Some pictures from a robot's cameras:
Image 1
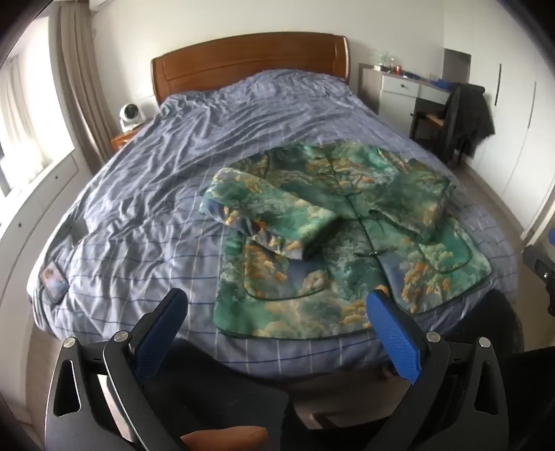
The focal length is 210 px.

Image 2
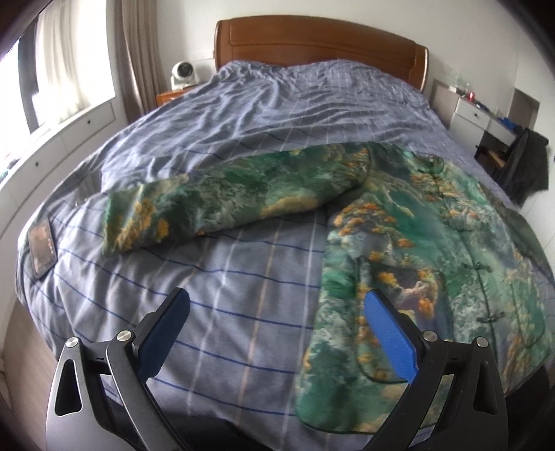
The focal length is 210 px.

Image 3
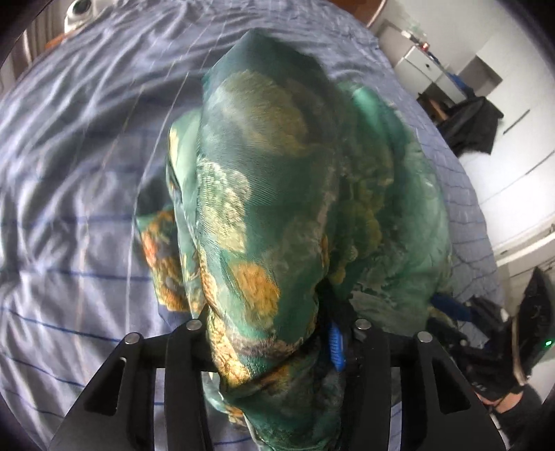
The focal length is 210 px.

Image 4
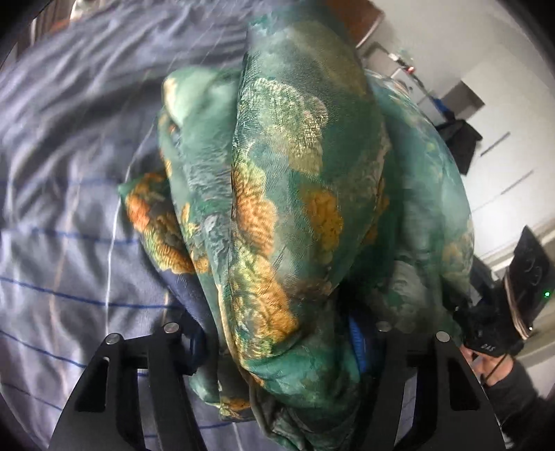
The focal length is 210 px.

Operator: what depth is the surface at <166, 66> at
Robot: 174 millimeters
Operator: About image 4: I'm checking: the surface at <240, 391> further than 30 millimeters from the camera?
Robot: yes
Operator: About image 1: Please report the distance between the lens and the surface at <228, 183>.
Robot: 461 millimeters
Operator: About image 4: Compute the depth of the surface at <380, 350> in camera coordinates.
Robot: 64 millimeters
